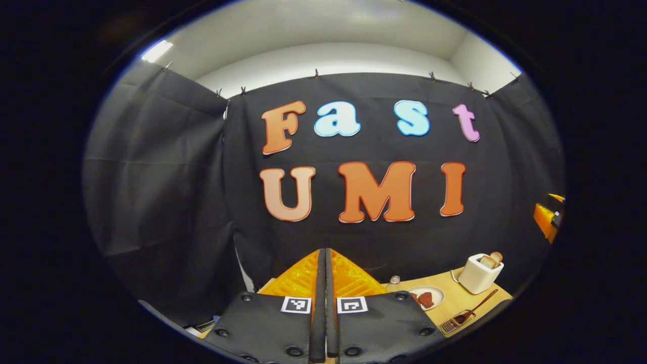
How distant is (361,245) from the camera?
700mm

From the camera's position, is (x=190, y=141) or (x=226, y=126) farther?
(x=226, y=126)

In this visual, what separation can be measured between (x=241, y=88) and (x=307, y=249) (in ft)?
4.774

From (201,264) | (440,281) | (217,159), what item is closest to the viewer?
(440,281)

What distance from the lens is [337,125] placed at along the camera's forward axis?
0.765m

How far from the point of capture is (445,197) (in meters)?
0.609

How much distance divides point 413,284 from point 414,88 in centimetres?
121.4

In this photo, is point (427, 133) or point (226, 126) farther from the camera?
point (226, 126)

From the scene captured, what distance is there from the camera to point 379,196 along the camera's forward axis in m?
0.674

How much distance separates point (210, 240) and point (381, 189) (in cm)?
100.0

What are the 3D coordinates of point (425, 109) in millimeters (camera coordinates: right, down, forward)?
(548, -449, 644)

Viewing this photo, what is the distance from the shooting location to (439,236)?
0.605 metres

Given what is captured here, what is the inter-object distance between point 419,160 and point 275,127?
0.806 meters

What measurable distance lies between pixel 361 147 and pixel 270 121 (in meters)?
0.589

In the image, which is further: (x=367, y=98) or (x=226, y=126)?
(x=226, y=126)

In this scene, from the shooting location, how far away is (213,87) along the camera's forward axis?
1018mm

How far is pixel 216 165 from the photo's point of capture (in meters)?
0.888

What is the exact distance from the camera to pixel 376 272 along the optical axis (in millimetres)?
671

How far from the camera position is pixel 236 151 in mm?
952

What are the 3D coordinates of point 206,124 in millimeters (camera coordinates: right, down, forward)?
(-784, -460, 816)

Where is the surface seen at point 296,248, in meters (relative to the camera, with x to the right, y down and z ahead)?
(-0.146, 0.403, 0.822)

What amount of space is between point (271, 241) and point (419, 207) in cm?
85.4

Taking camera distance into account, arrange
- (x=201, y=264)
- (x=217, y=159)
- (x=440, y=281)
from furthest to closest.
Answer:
1. (x=217, y=159)
2. (x=201, y=264)
3. (x=440, y=281)
